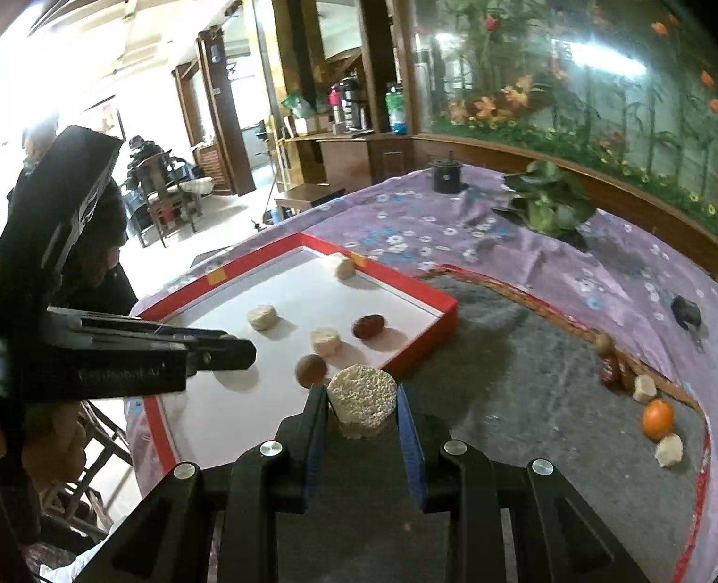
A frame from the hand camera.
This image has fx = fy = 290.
**Question:** From the viewpoint of this shot, is the leafy plant near <545, 204> under 80cm away? (yes/no)
**Answer:** Yes

**Question:** From the viewpoint of this shot, is the purple flowered cloth near <496, 249> under 70cm away? (yes/no)
**Answer:** Yes

**Question:** From the viewpoint of this shot, is the spot at pixel <467, 367> under 10cm away? (yes/no)
**Answer:** No

**Question:** From the viewpoint of this shot, is the grey mat near <519, 409> under 9.5cm away? (yes/no)
**Answer:** No

**Question:** From the viewpoint of this shot, is the spot at pixel <221, 314> under 70cm away? (yes/no)
**Answer:** Yes

